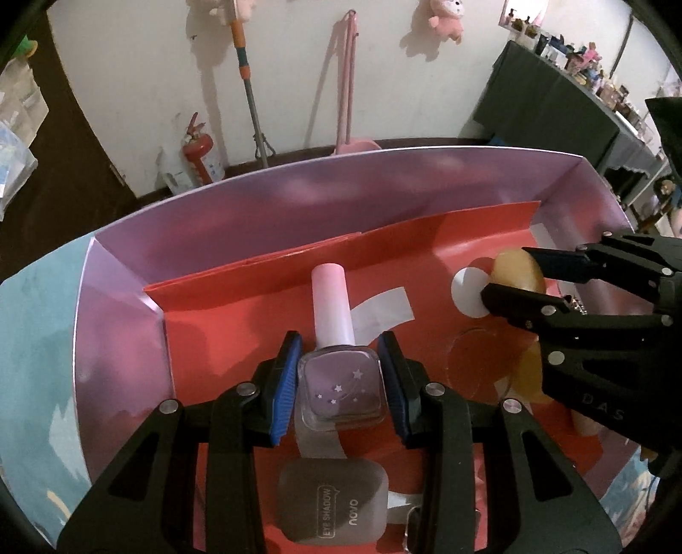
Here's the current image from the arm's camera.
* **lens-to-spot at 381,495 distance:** 84 mm.
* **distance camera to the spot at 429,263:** 147 mm.
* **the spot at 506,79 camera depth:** 792 mm.
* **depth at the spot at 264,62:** 689 mm.
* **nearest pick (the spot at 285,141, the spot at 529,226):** The spot at 529,226.
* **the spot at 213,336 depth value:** 125 mm.
